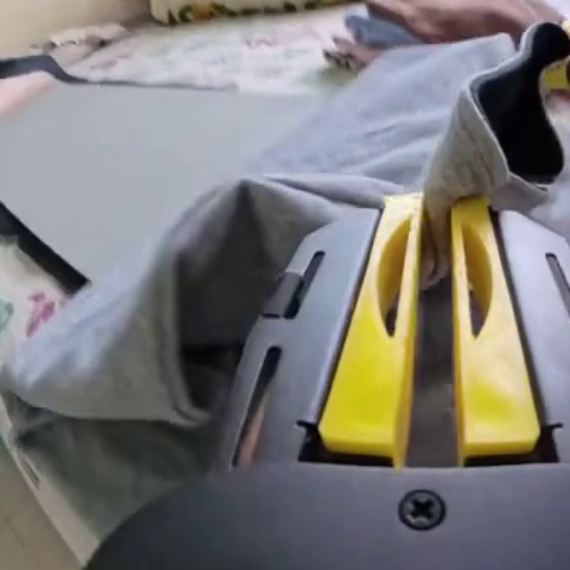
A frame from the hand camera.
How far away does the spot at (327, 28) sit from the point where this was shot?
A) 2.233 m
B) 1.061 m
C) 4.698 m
B
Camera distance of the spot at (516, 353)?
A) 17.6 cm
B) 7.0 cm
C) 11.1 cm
B
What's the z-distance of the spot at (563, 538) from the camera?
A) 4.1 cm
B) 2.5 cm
A
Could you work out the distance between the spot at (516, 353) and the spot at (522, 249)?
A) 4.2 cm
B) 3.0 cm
B
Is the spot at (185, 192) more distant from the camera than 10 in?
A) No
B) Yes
B
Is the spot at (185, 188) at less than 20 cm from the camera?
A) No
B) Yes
A
